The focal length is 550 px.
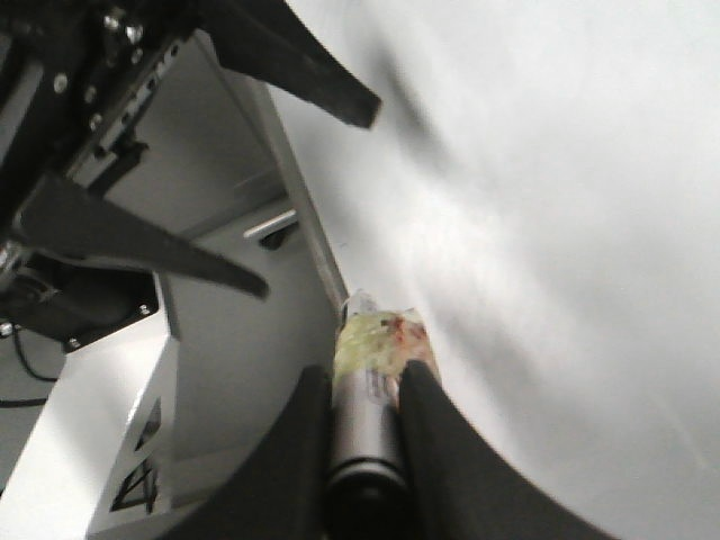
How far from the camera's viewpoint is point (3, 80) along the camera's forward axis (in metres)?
0.154

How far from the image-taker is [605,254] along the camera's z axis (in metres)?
0.199

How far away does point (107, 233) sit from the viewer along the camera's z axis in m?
0.178

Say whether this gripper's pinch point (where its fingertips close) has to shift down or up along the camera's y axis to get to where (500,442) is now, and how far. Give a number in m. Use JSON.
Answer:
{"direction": "down", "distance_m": 0.051}

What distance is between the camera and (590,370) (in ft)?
0.681

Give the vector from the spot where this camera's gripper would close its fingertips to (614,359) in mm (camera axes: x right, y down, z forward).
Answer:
(89, 4, 82)

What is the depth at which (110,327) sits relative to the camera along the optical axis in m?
0.505

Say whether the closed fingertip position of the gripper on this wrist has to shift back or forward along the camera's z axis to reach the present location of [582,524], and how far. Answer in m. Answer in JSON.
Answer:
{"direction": "back", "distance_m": 0.054}

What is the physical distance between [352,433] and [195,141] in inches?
47.28

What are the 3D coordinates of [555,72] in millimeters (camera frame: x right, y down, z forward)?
(74, -72, 215)

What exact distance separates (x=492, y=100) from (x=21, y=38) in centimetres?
17.6

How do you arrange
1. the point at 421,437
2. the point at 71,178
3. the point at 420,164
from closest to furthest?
the point at 421,437 < the point at 71,178 < the point at 420,164

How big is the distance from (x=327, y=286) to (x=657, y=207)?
222 mm

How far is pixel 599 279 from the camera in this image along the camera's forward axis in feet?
0.662

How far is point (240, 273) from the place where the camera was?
0.208 meters

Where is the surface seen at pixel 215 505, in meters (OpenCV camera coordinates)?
(-0.018, 0.030, 0.068)

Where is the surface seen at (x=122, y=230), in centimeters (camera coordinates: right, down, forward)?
(-7.9, -0.9, 18.1)

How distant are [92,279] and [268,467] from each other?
1.437ft

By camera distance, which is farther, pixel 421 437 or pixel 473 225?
pixel 473 225

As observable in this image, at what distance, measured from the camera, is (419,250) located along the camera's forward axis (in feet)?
0.954

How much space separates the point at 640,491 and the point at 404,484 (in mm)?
148

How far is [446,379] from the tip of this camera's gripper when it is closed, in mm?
168

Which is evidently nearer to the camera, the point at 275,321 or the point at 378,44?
the point at 378,44

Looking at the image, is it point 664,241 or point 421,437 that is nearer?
point 421,437

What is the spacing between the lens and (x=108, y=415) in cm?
51.5

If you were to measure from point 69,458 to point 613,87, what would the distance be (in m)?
0.555

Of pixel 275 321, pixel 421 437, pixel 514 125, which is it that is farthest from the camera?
pixel 275 321
